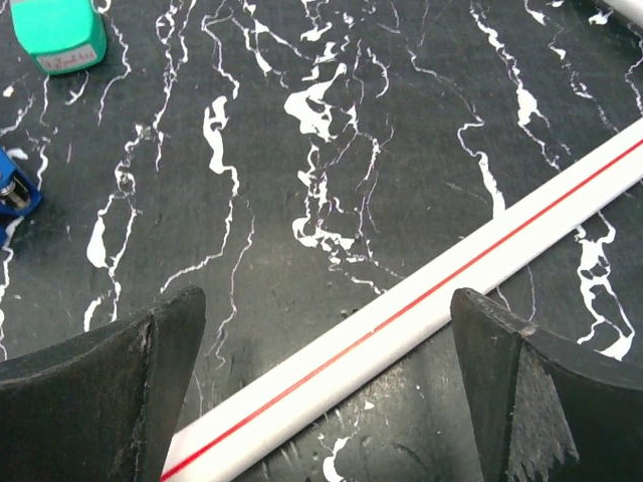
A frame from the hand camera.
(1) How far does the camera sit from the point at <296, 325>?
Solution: 8 inches.
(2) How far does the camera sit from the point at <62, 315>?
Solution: 8 inches.
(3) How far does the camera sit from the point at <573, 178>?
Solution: 8 inches.
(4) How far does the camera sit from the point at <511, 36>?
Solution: 11 inches.
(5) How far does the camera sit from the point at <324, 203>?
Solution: 9 inches.
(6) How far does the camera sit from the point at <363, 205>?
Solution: 9 inches.
